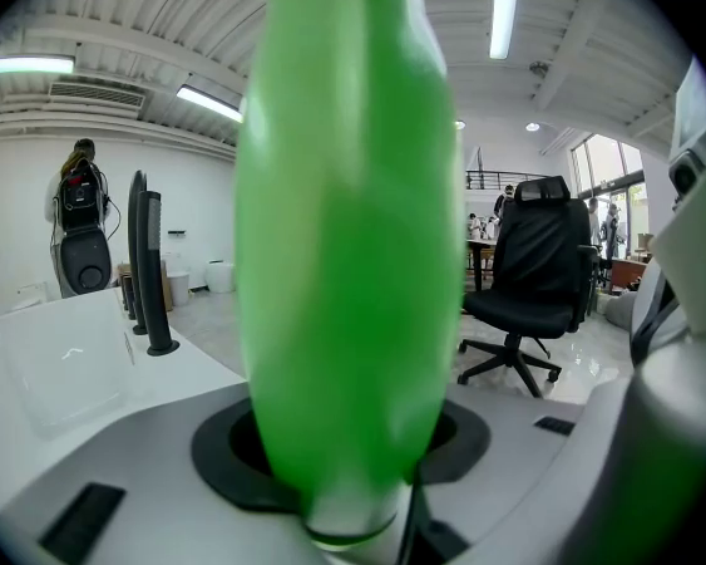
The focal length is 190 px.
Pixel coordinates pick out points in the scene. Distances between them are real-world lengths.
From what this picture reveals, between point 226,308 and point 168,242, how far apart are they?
159.0cm

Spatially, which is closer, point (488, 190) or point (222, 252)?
point (222, 252)

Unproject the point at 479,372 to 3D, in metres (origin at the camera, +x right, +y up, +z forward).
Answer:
(0.646, -0.449, 0.820)

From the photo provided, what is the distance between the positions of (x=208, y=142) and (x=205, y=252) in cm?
185.5

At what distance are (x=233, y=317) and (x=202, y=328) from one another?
354 mm

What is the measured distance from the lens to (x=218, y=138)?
2.463 meters

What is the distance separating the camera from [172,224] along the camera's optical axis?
211.6 cm

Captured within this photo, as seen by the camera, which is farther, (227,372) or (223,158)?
(223,158)

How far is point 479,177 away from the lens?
6569 millimetres

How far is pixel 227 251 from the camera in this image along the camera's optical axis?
3074 mm

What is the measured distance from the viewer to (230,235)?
3.081 metres

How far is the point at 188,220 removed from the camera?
234.9cm

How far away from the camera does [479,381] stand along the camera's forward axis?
876mm

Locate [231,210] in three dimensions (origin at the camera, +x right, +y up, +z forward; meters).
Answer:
(-2.284, 1.383, 3.042)

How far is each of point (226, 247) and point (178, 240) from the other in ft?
2.890

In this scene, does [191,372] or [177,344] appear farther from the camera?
[177,344]

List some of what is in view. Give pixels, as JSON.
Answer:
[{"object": "bottle", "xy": [349, 240]}]

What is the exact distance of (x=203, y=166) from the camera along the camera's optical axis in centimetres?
240.2
